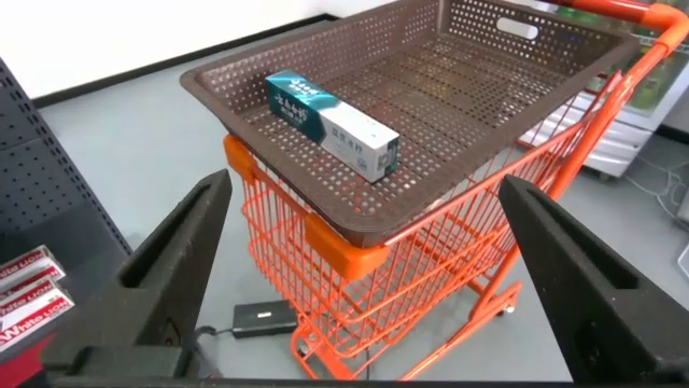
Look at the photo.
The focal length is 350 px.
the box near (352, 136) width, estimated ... 6.3 centimeters.
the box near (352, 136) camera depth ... 40.4 centimeters.
